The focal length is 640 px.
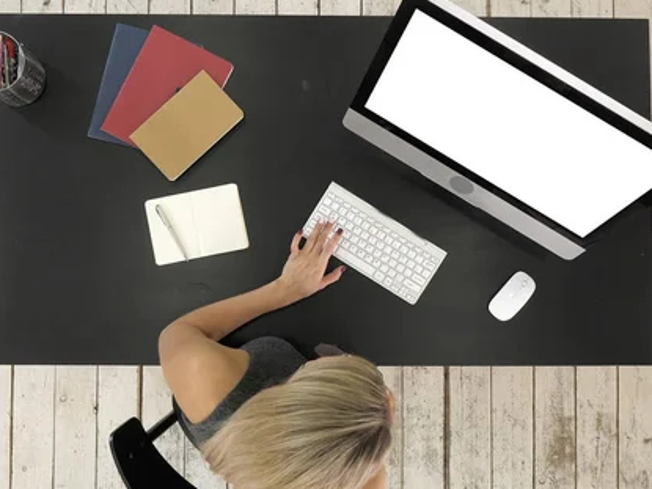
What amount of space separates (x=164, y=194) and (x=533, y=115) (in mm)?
689

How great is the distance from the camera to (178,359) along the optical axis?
1.13m

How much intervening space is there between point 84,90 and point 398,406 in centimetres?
128

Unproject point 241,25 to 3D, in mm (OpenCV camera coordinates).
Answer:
(-167, -430, 1267)

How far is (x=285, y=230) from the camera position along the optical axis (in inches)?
49.1

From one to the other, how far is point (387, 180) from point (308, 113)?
0.20 meters

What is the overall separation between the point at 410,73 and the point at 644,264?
2.12 feet

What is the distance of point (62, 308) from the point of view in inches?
47.8

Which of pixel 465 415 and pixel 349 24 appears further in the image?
pixel 465 415

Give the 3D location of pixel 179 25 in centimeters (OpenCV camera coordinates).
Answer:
(-29, -43, 126)

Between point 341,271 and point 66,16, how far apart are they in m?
0.73

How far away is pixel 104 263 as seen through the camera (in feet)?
4.01

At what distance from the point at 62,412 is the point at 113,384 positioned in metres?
0.18

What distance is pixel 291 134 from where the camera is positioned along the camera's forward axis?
49.6 inches

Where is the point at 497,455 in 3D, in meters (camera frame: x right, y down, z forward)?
(0.52, 0.64, 1.98)

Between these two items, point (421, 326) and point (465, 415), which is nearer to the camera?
point (421, 326)

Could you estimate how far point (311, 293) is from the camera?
1217 millimetres

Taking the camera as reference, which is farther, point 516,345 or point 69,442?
point 69,442

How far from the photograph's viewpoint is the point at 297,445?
0.94m

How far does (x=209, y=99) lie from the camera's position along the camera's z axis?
4.08 feet

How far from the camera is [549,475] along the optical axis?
199 cm
